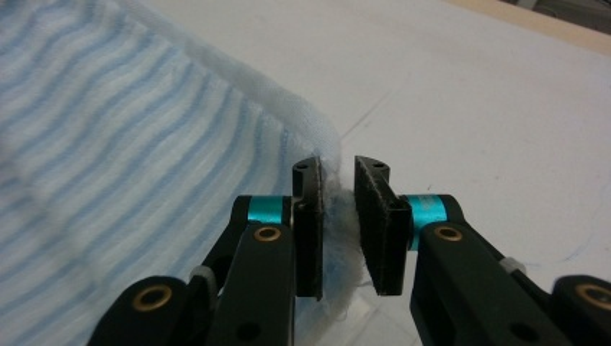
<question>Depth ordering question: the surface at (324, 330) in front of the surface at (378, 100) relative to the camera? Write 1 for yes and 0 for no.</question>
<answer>1</answer>
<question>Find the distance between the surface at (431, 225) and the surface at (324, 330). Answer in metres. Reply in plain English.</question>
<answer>The distance of the surface at (431, 225) from the surface at (324, 330) is about 0.079 m.</answer>
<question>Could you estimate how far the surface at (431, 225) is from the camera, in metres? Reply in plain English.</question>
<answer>The estimated depth of the surface at (431, 225) from the camera is 0.070 m.</answer>
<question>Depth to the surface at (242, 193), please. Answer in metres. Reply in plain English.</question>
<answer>Looking through the camera, the surface at (242, 193) is about 0.161 m away.</answer>
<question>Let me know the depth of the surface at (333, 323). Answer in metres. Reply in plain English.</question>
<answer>Measured from the camera, the surface at (333, 323) is 0.131 m away.</answer>
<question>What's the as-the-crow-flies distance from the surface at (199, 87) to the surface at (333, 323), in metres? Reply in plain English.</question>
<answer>From the surface at (199, 87) to the surface at (333, 323) it is 0.154 m.</answer>
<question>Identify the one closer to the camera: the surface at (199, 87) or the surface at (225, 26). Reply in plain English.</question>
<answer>The nearer to the camera, of the surface at (199, 87) and the surface at (225, 26), is the surface at (199, 87).</answer>
